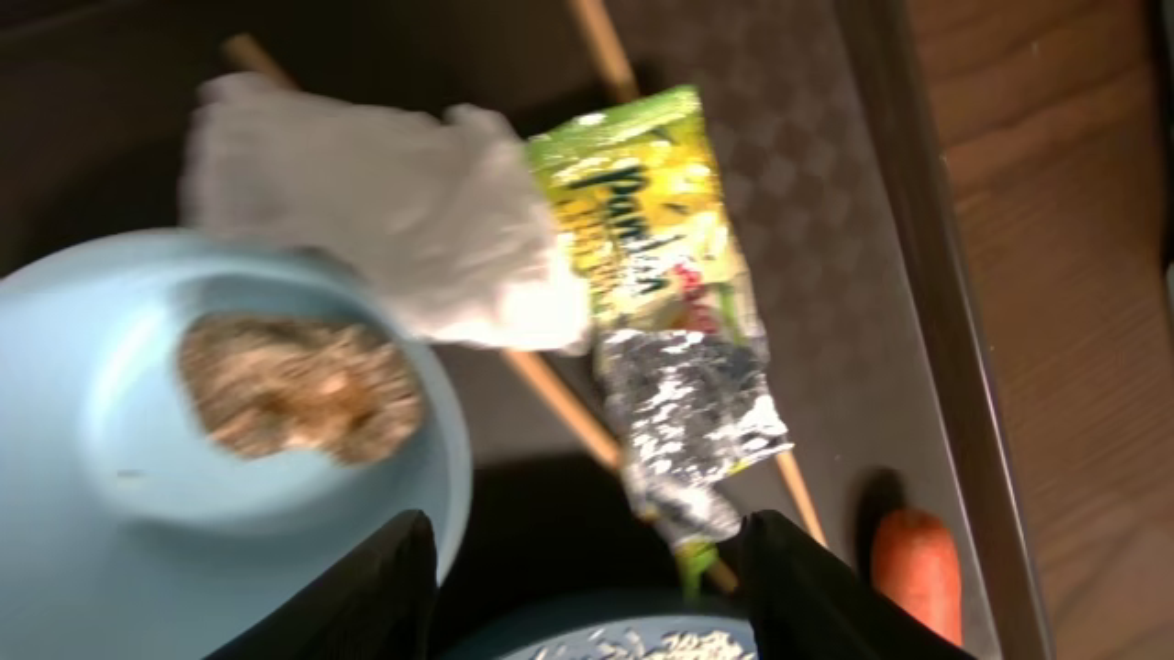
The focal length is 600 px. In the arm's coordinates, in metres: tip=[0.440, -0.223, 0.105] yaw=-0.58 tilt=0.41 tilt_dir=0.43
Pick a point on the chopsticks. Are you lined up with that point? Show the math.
Chopsticks: pixel (558, 404)
Going straight down, the gripper lands at: (515, 396)
Offset right in the image ≈ 0.013 m
Offset up in the image ≈ -0.002 m
Image right, in the arm's axes = (cos(yaw), sin(yaw)) = (cos(-0.58), sin(-0.58)) = (0.836, -0.548)
Image up, in the arm's axes = (-sin(yaw), cos(yaw)) = (0.548, 0.836)
Move = offset right · image right + offset up · image up = 0.013 · (0.836, -0.548) + (-0.002) · (0.548, 0.836) = (0.010, -0.009) m
New position = tip + move = (0.440, -0.223) + (0.010, -0.009) = (0.450, -0.232) m
Distance to move = √(0.010² + (-0.009)²) = 0.013 m
Lined up (within 0.02 m)? 0.013 < 0.02, so yes
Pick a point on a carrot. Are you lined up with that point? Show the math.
Carrot: pixel (916, 572)
Going straight down, the gripper lands at: (515, 396)
Offset right in the image ≈ 0.143 m
Offset up in the image ≈ -0.067 m
Image right, in the arm's axes = (cos(yaw), sin(yaw)) = (cos(-0.58), sin(-0.58)) = (0.836, -0.548)
Image up, in the arm's axes = (-sin(yaw), cos(yaw)) = (0.548, 0.836)
Move = offset right · image right + offset up · image up = 0.143 · (0.836, -0.548) + (-0.067) · (0.548, 0.836) = (0.083, -0.134) m
New position = tip + move = (0.440, -0.223) + (0.083, -0.134) = (0.523, -0.357) m
Distance to move = √(0.083² + (-0.134)²) = 0.158 m
Lined up (within 0.02 m)? 0.158 ≥ 0.02, so no
